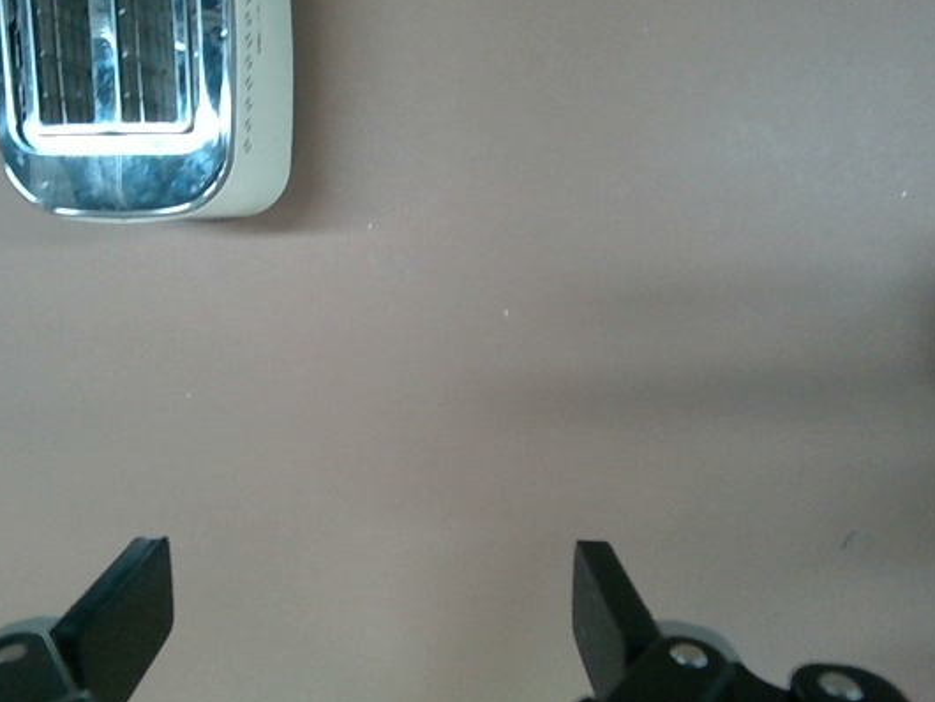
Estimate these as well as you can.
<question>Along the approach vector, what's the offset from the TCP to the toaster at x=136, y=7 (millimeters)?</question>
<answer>284</answer>
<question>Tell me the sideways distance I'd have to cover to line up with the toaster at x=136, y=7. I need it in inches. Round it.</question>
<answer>left by 6</answer>
